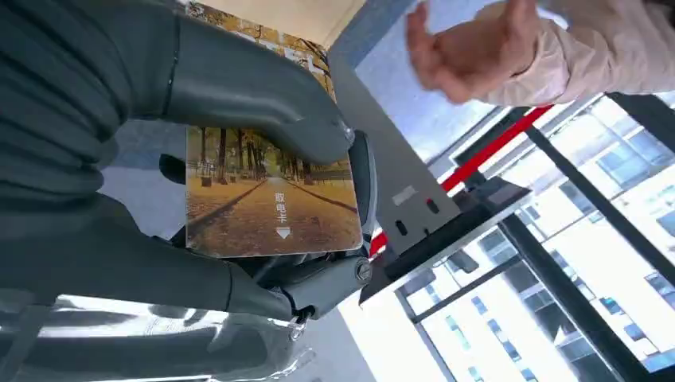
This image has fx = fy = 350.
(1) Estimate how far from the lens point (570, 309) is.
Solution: About 2.38 metres.
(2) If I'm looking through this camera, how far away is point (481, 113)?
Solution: About 2.76 metres.
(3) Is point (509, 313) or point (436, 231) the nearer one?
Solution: Point (436, 231).
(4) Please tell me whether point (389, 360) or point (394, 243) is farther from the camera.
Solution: Point (389, 360).
